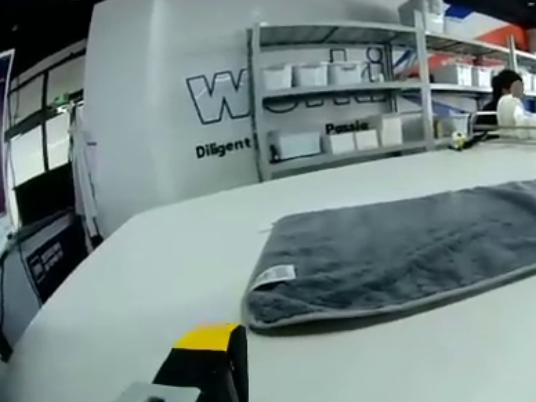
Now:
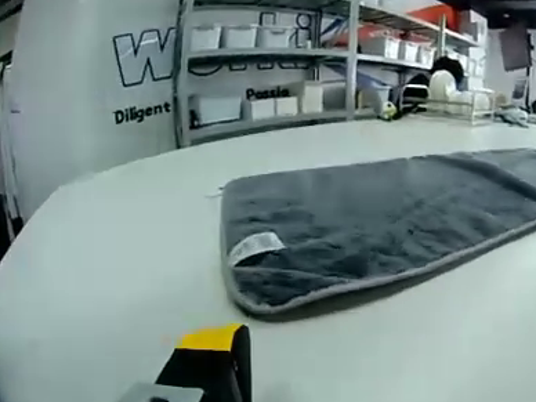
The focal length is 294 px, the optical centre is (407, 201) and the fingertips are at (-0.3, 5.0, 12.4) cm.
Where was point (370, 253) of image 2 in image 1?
[361, 288]
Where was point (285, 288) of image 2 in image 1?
[277, 311]
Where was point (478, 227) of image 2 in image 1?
[484, 265]
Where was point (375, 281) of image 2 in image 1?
[354, 312]
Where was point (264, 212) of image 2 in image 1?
[295, 246]
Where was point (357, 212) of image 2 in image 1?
[375, 248]
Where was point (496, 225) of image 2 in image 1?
[502, 264]
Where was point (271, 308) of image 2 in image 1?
[264, 325]
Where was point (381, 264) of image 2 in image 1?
[366, 299]
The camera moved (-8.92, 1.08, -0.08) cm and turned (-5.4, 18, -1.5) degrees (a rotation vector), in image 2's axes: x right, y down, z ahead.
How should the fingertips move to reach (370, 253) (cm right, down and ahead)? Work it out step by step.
Match in image 1: (361, 288)
Lens distortion: small
With the camera's turn undone = (361, 288) rotated by (5.4, -18, 1.5) degrees = (258, 263)
Parallax in x = 258 − 370 = -112 px
Pixels from centre = 258 − 407 = -149 px
Depth = (focal length × move right − pixels from centre × move ahead) / parallax = (294 × (-8.92) − (-149) × (-0.08)) / (-112) = (-2622.48 − 11.92) / (-112) = -2634.4 / (-112) = 23.5 cm
Right of the camera = (x − centre x) × depth / focal length = (370 − 407) × 23.5 / 294 = -3.0 cm
Down from the camera = (y − centre y) × depth / focal length = (253 − 201) × 23.5 / 294 = 4.2 cm
From the fingertips = (right, down, depth) − fingertips = (-3.0, 4.2, 23.5) − (-0.3, 5.0, 12.4) = (-2.7, -0.8, 11.1) cm
Between the fingers? no
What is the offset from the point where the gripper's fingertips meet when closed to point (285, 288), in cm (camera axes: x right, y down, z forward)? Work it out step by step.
Match in image 1: (277, 311)
Lens distortion: too large to triangulate
Depth by eye ≈ 17.9 cm
Right of the camera ≈ -8.2 cm
Down from the camera ≈ 5.9 cm
From the fingertips = (right, down, depth) − fingertips = (-8.2, 5.9, 17.9) − (-0.3, 5.0, 12.4) = (-7.9, 0.9, 5.5) cm
Between the fingers? no
